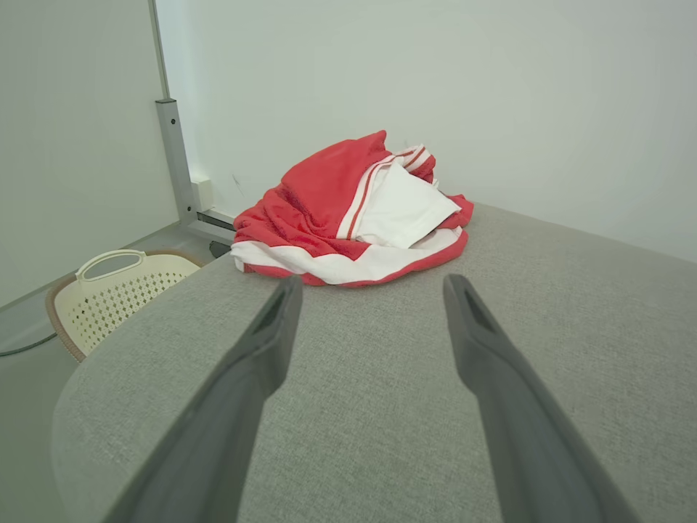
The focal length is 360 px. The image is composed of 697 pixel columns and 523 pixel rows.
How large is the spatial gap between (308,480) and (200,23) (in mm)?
968

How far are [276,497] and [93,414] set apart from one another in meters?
0.150

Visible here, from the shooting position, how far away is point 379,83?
69.2 cm

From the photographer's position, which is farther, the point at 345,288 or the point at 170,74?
the point at 170,74

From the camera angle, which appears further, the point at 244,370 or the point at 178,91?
the point at 178,91

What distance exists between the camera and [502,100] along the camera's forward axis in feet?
1.977

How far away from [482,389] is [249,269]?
301 mm

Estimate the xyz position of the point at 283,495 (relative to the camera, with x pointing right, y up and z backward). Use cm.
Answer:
(-3.6, -13.0, -19.0)

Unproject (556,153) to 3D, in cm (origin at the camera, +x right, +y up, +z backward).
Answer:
(35.8, 18.6, -59.4)

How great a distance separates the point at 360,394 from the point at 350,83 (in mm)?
657

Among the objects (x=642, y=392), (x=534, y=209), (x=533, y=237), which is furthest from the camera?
(x=534, y=209)

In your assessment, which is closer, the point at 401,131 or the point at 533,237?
the point at 533,237

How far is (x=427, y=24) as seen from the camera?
0.614m

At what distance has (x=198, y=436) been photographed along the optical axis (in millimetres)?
62

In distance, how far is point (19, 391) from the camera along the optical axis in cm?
67.2

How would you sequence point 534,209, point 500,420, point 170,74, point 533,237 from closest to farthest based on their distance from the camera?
point 500,420, point 533,237, point 534,209, point 170,74

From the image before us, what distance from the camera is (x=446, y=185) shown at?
70.3 centimetres

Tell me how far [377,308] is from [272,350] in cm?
22.2

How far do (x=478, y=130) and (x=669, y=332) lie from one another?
472 mm

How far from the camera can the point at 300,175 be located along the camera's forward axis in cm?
40.1

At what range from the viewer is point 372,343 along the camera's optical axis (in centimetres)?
26.8

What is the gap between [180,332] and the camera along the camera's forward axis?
0.295 metres

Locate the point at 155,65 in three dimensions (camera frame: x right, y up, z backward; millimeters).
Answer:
(-436, 444, -824)
